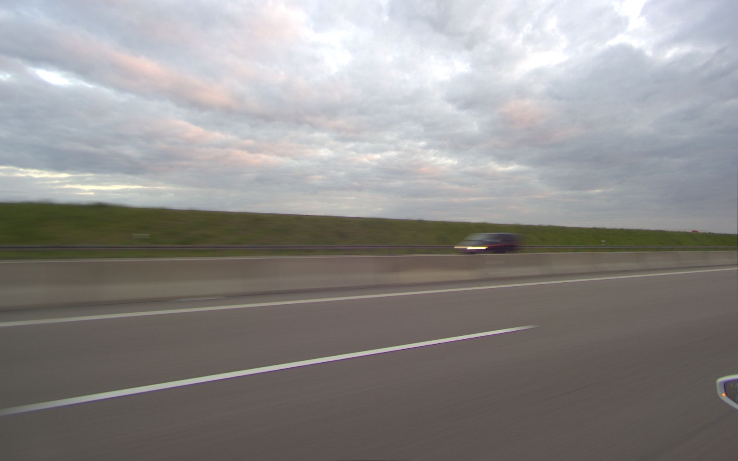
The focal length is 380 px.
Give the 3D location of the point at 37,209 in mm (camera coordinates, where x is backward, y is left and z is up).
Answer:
(-26289, 23256, 1611)

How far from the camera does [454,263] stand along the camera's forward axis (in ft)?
39.5

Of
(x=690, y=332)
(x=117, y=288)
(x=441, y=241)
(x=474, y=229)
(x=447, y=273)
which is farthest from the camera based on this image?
(x=474, y=229)

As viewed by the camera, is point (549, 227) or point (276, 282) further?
point (549, 227)

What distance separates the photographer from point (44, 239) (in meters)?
24.2

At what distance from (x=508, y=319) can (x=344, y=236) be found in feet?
95.8

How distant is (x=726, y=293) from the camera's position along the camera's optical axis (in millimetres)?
10234

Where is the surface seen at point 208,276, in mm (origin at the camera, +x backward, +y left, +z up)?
(-8390, 3632, -920)

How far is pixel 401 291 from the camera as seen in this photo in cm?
976

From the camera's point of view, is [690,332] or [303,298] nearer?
[690,332]

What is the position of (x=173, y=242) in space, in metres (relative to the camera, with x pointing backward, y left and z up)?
(-27.73, 14.54, -0.63)

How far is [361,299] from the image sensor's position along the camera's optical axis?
8.38 metres

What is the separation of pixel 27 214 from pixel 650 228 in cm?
8611

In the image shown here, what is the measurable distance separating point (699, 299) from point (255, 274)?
35.1 feet

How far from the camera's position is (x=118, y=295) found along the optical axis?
24.4 ft

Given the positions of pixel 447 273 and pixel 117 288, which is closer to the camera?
pixel 117 288

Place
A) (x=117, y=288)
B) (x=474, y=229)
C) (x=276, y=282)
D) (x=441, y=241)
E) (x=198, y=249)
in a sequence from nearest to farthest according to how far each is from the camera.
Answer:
(x=117, y=288) → (x=276, y=282) → (x=198, y=249) → (x=441, y=241) → (x=474, y=229)

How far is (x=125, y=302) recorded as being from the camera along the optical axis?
24.6 ft

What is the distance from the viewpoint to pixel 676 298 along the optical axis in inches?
364

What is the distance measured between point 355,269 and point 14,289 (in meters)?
6.88

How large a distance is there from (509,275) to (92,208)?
97.3 feet

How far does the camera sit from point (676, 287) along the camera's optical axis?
11.4 m

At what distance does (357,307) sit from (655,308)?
20.6ft
